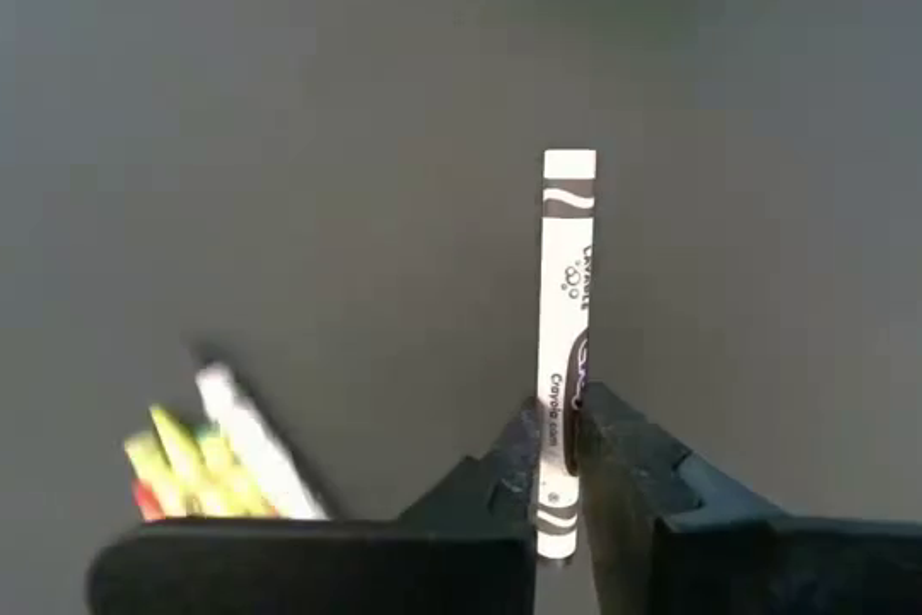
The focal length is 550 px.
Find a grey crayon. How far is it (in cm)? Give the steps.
Position in the image: (564, 325)
Endpoints: (552, 559), (570, 149)
Size in the image = √((570 - 552)² + (559 - 149)²) = 410 px
True size ≈ 6.9 cm
Distance from the camera = focal length · true size / size in the image = 550 · 6.9 / 410 = 9.3 cm
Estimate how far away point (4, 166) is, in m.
0.152
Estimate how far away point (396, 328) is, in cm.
15.1
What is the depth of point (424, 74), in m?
0.147
